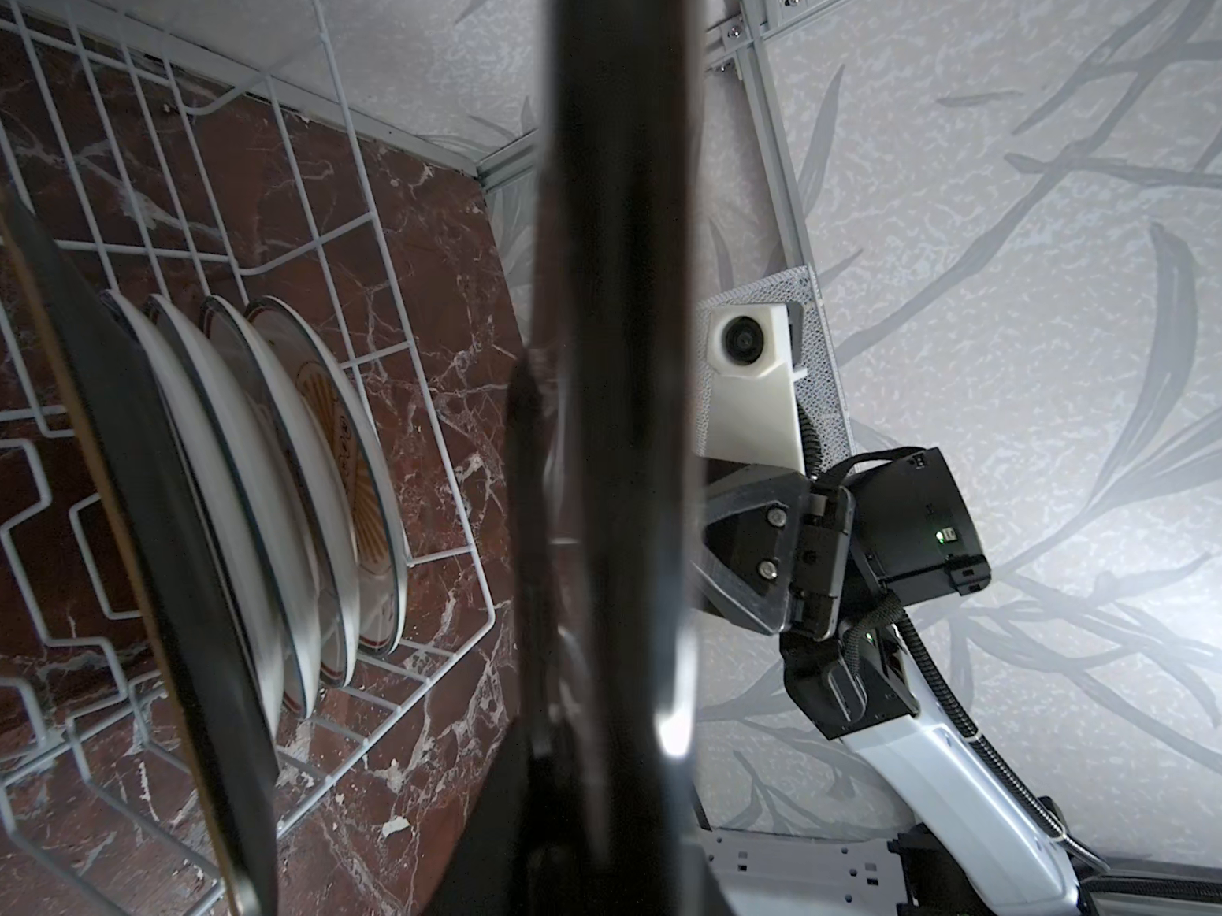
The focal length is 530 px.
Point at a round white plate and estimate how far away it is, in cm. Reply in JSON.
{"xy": [260, 635], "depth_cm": 18.1}
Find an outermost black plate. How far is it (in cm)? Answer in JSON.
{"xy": [123, 428], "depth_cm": 13.4}
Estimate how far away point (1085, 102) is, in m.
0.53
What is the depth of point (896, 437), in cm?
65.5
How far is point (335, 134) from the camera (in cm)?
50.6
